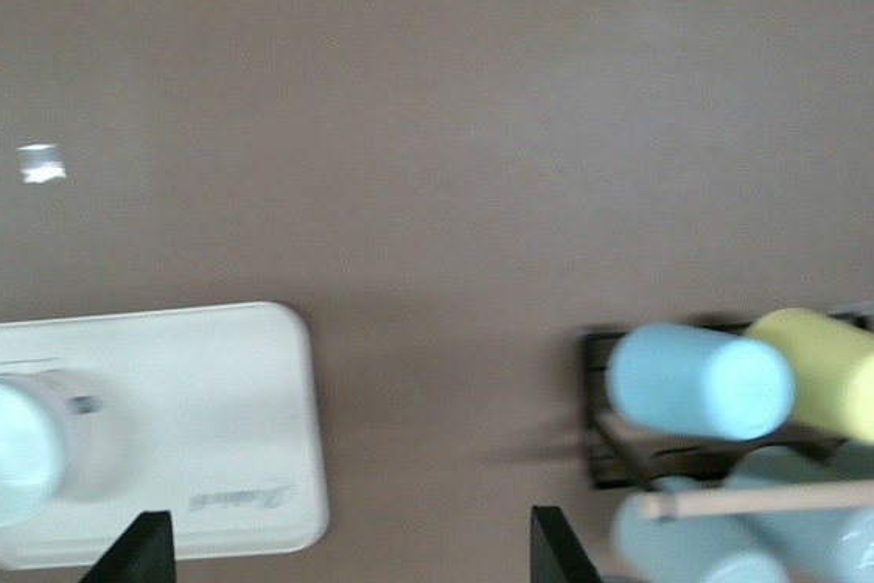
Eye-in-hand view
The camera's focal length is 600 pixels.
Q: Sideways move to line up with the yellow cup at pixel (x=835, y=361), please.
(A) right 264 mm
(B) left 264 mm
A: A
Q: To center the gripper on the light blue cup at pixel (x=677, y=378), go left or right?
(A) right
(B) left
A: A
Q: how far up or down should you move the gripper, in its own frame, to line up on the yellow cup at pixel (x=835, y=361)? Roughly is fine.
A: up 6 mm
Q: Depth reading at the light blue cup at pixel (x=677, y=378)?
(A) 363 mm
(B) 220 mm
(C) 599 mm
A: A
